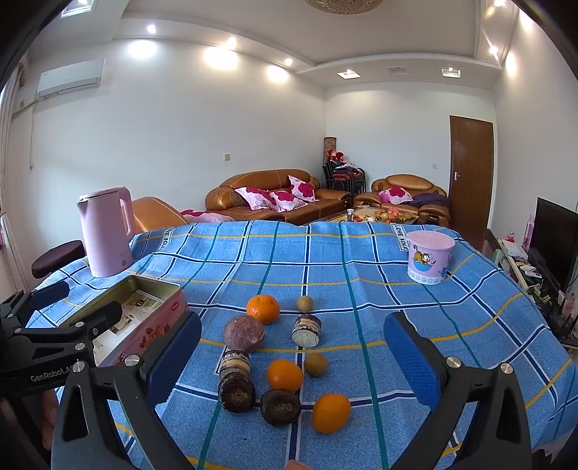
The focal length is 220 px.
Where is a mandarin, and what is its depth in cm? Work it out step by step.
Location: (263, 307)
Edges: (250, 299), (278, 317)
Apparent size = √((278 − 250)² + (317 − 299)²) = 33 px
Physical size ≈ 4.6 cm
Depth = focal length × physical size ÷ apparent size = 220 × 4.6 ÷ 33 = 30.7 cm
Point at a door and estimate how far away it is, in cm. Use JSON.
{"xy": [469, 173], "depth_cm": 279.5}
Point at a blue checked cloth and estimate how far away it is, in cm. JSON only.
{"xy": [397, 289], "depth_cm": 36.4}
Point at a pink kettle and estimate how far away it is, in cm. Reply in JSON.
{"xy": [105, 231], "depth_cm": 39.7}
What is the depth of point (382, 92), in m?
3.26
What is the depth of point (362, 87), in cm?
344.7
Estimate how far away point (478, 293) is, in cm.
27.8
